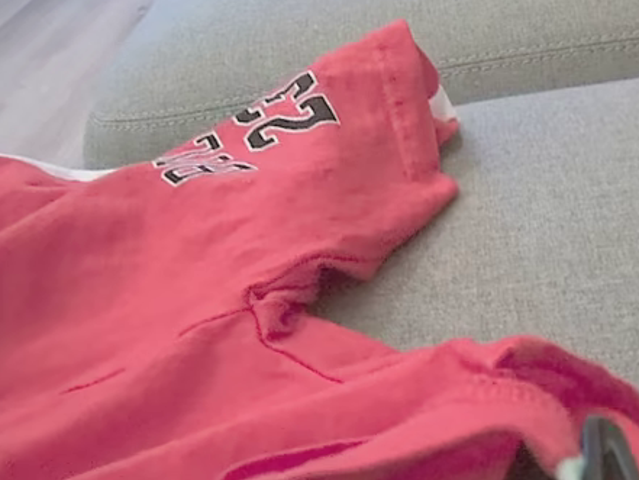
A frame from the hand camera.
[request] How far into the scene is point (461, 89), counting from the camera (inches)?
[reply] 19.1 inches
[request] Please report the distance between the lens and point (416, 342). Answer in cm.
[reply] 20.4 centimeters
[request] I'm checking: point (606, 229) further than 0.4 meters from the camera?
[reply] nope
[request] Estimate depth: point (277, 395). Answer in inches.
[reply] 7.1 inches
